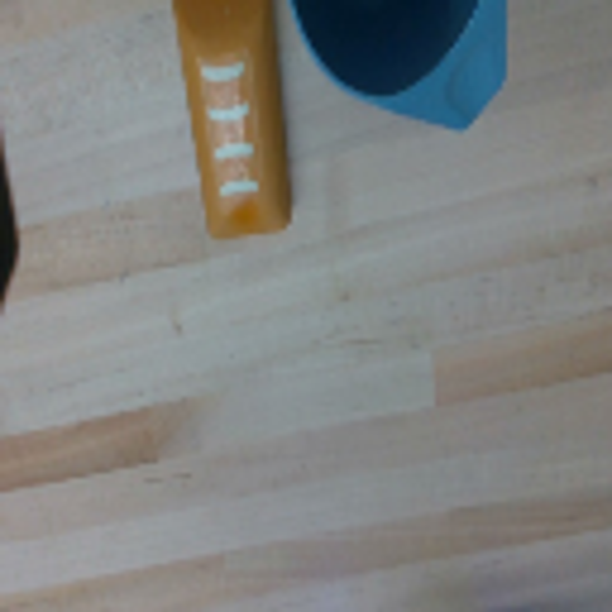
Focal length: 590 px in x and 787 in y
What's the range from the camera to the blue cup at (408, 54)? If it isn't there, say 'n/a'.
around 23.9 cm
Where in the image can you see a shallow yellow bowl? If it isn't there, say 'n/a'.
n/a
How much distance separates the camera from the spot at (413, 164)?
around 33.4 cm
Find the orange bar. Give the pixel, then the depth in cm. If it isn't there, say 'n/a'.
(236, 131), 30.6 cm
